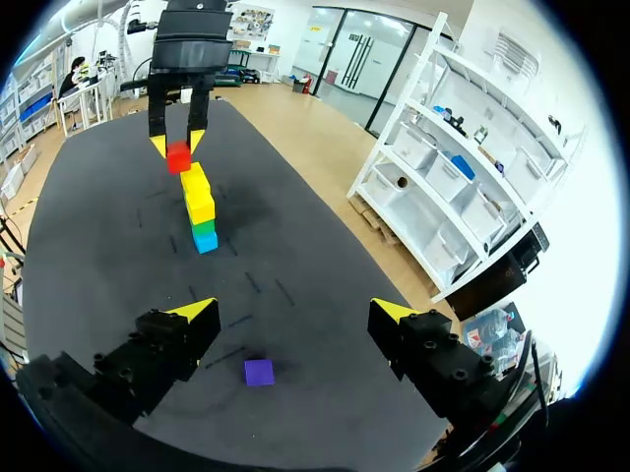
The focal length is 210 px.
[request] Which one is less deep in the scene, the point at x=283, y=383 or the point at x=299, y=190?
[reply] The point at x=283, y=383.
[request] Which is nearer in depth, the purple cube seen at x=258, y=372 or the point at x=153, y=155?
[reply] The purple cube seen at x=258, y=372.
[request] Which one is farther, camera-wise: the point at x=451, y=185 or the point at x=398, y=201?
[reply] The point at x=398, y=201.
